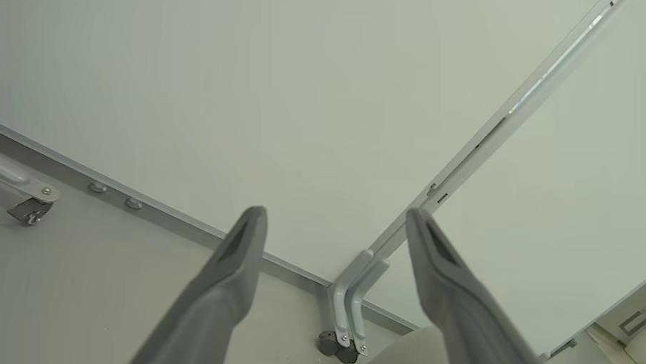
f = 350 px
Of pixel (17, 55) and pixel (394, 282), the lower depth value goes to pixel (17, 55).
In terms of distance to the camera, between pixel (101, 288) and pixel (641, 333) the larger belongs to pixel (641, 333).
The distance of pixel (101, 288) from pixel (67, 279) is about 0.06 m.
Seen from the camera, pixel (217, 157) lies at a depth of 0.80 m.
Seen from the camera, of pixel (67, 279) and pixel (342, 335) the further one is pixel (342, 335).
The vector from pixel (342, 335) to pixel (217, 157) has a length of 0.55 m.
